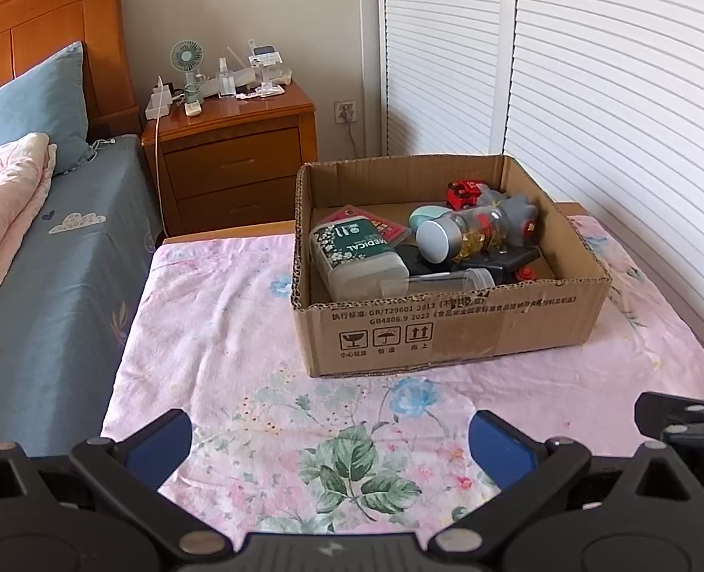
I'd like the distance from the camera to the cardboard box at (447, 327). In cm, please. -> 31.3 cm
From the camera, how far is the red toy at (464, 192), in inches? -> 18.7 in
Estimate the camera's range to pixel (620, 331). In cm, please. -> 35.9 cm
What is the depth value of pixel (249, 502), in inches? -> 10.2 in
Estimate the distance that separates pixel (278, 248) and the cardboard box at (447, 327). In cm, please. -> 23.3 cm
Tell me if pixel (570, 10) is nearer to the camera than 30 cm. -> no
